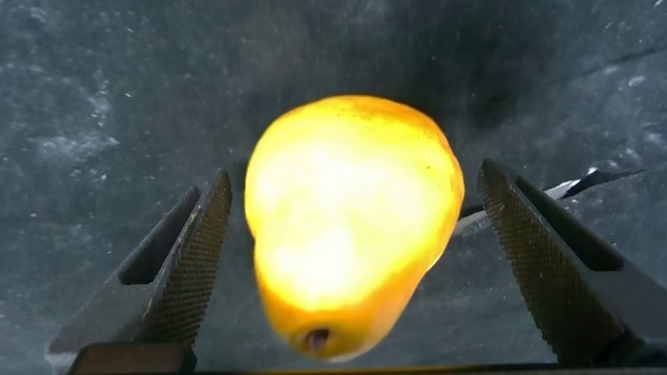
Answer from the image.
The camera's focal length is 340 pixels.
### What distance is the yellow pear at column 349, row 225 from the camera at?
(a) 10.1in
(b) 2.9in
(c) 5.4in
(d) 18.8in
b

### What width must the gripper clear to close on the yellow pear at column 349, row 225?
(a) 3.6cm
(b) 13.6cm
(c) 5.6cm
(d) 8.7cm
c

